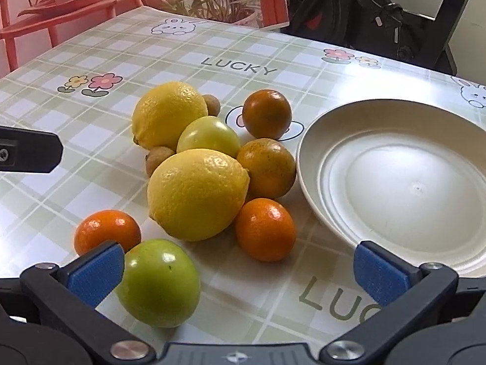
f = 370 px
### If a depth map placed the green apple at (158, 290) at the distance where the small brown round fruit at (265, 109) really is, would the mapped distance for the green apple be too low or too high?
too high

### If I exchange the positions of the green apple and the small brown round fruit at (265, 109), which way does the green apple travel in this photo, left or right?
right

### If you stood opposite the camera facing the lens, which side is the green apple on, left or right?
right

